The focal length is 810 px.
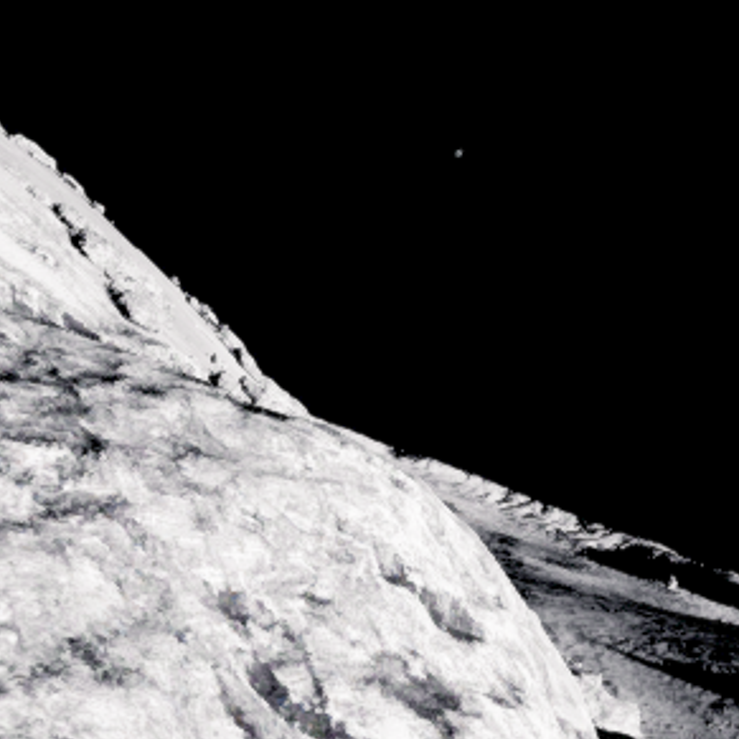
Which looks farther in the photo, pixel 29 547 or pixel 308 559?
pixel 308 559

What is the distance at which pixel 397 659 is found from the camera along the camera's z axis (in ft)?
22.6

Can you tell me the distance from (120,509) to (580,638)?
69.7 metres

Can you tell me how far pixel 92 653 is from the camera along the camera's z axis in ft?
15.6

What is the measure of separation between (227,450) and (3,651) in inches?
137

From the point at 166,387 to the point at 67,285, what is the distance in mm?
5439

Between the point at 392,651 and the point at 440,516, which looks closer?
the point at 392,651

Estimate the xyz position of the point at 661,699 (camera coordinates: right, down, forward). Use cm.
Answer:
(1958, 2244, 6097)

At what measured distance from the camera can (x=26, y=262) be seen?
467 inches

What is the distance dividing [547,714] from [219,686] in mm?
3985

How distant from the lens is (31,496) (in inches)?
224

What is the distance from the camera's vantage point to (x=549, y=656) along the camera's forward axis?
31.3 ft

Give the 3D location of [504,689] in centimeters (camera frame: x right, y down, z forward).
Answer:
(113, 281, 768)

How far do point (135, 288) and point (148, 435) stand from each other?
10.6 metres

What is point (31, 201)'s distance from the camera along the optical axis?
16.8 meters

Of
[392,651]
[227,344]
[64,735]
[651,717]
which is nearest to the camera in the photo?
[64,735]

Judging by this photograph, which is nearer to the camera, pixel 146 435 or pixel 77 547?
pixel 77 547

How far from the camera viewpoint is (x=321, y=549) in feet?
23.9

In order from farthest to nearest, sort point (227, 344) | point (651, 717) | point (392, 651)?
point (651, 717)
point (227, 344)
point (392, 651)

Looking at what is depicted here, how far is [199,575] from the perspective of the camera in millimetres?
6094

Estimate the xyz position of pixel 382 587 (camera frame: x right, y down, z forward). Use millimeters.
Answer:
(61, 1892, 7386)

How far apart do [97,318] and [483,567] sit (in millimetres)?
7005

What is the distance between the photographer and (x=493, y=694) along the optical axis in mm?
7483
